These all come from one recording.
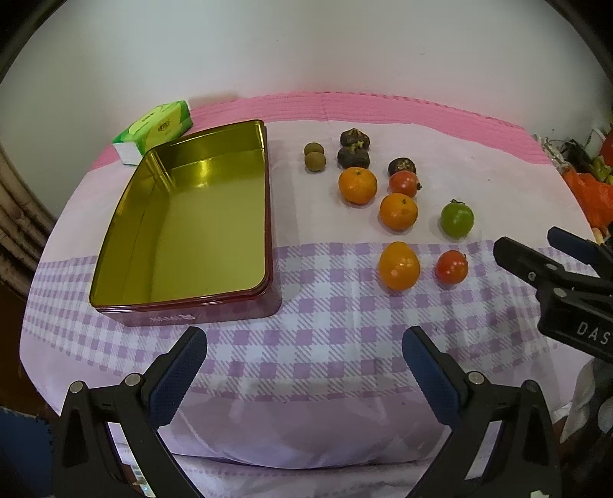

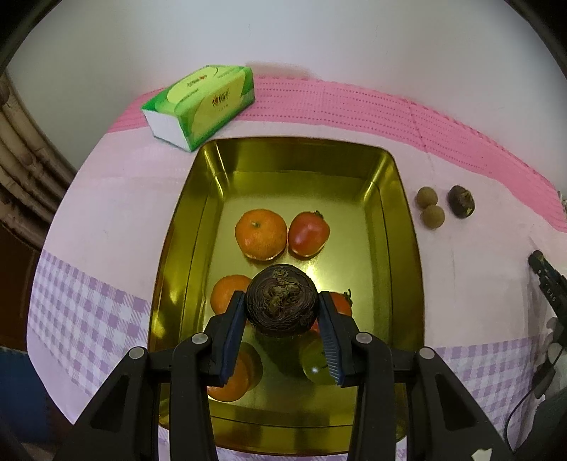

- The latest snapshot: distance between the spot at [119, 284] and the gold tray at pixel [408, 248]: 25.9 cm
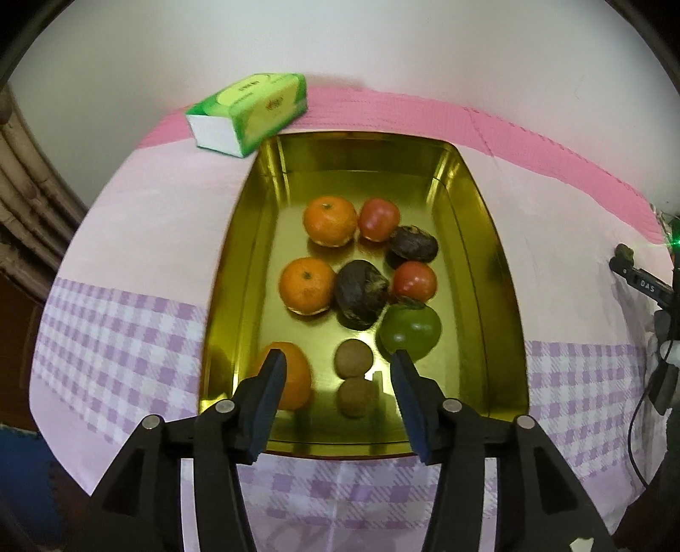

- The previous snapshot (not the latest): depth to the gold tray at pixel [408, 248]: 14.1 cm
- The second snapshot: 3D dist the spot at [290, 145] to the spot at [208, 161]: 7.7 cm
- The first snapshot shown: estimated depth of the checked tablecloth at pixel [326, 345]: 17.0 cm
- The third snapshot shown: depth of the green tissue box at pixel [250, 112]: 22.2 cm
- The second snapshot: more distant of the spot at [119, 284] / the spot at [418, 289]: the spot at [119, 284]
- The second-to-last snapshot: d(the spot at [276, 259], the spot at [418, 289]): 11.3 cm
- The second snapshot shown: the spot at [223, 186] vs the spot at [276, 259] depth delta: 3.0 cm
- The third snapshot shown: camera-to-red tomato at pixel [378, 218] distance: 18.4 cm
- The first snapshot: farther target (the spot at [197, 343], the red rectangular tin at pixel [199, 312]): the red rectangular tin at pixel [199, 312]
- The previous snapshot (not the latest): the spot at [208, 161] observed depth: 18.7 cm
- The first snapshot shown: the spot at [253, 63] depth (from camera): 34.4 cm
